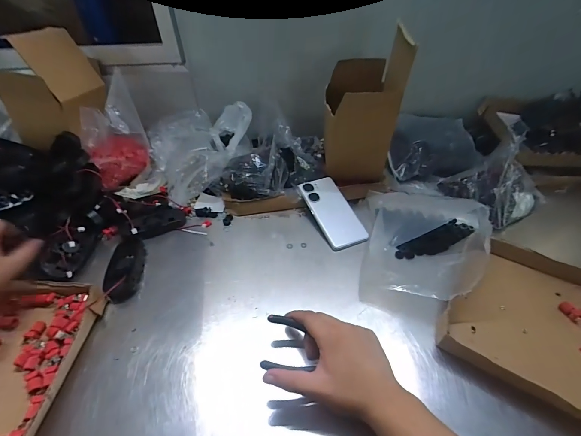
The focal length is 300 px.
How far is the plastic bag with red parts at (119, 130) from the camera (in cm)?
60.6
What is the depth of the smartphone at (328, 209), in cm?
56.4
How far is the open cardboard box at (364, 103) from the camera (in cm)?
59.9
